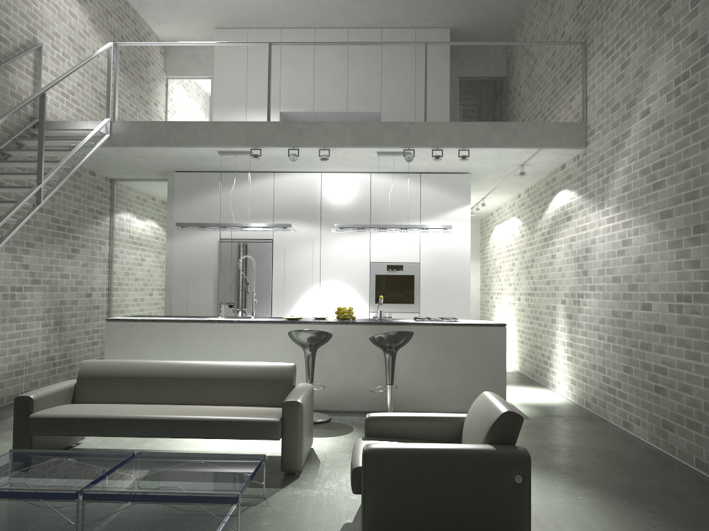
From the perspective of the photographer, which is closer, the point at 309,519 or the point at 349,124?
the point at 309,519

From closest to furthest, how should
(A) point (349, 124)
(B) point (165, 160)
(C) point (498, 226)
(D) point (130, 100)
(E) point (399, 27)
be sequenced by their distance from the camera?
(A) point (349, 124) < (B) point (165, 160) < (D) point (130, 100) < (E) point (399, 27) < (C) point (498, 226)

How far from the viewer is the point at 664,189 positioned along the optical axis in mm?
5168

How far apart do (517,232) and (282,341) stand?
5.40m

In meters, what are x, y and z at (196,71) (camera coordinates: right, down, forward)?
(-3.04, -3.73, 11.81)

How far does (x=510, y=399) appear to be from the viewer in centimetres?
754

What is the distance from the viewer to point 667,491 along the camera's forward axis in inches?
161

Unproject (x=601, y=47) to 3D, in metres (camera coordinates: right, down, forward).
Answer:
(2.68, -2.37, 6.66)

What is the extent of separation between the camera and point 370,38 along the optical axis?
10906mm

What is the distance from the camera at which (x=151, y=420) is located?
170 inches

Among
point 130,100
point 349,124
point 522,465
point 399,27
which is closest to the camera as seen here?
point 522,465

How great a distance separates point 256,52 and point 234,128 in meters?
4.35

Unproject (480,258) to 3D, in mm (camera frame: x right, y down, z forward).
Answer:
(2913, -152, 14235)

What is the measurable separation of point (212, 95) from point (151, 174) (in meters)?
3.33

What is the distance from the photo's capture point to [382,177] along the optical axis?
8660 mm

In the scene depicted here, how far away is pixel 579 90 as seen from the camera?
738 centimetres

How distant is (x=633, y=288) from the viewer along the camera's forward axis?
5756mm

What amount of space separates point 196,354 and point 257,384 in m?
1.99

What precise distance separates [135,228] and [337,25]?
4.99 m

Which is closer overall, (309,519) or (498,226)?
(309,519)

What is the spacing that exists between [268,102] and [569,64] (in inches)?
150

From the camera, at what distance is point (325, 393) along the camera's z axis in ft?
21.9

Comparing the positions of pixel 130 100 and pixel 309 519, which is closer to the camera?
pixel 309 519
